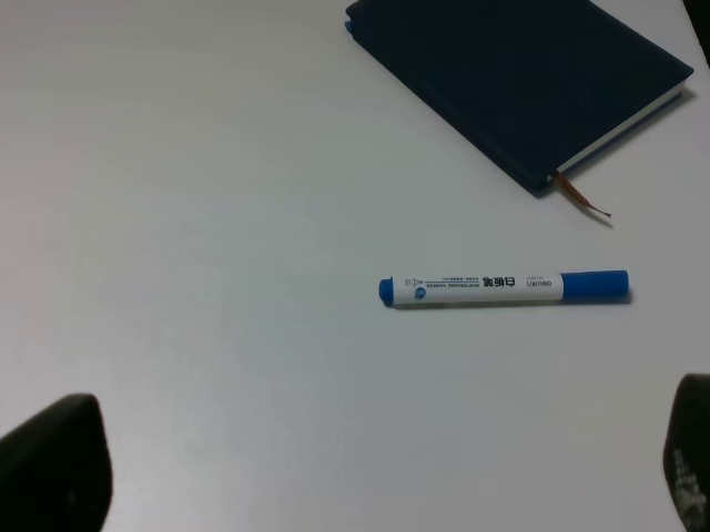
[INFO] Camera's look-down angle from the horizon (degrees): 56 deg
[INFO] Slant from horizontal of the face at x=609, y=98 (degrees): 2 deg
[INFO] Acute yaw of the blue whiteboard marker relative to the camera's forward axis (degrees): 87 deg
